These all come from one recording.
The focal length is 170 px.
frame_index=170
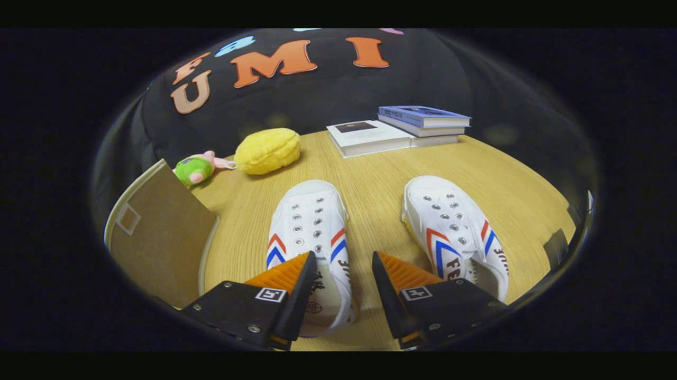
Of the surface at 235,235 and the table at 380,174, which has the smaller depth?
surface at 235,235

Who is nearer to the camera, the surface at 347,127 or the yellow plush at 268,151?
yellow plush at 268,151

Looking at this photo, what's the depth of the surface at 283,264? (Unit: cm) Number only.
11.3

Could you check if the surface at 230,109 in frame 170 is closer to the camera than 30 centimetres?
No

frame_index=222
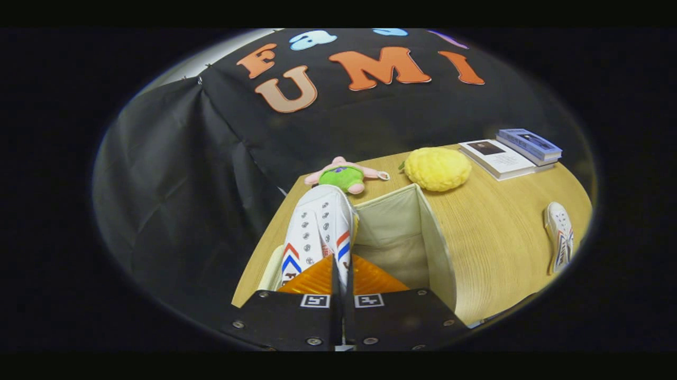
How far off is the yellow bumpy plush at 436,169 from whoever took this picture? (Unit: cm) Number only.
36.2

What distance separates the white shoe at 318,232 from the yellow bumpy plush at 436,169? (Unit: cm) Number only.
33.6

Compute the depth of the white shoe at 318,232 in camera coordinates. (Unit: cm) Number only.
15.9

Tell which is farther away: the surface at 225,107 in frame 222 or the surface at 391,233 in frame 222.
surface at 225,107 in frame 222

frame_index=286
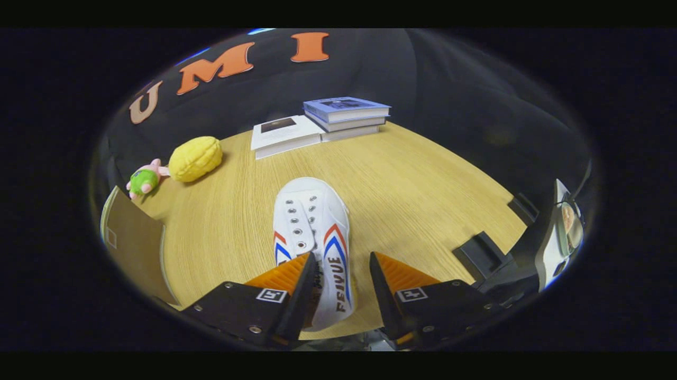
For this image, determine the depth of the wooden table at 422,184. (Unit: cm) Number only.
26.1

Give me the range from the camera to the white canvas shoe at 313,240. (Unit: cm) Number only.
15.0

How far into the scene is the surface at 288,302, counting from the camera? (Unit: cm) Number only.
7.0

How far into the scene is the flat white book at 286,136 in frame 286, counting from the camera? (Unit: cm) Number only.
36.7

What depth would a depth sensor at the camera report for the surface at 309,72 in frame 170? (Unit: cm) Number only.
51.8

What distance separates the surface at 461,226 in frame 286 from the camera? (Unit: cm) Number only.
19.6

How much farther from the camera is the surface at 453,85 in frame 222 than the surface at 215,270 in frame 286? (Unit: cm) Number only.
32.5

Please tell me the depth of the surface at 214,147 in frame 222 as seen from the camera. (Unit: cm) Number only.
70.4

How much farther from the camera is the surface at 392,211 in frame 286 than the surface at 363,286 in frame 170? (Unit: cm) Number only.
7.9

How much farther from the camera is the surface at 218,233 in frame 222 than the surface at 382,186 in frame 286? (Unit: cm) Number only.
41.8

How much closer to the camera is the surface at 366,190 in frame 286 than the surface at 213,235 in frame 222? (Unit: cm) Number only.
39.3

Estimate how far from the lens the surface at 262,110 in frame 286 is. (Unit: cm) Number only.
60.7

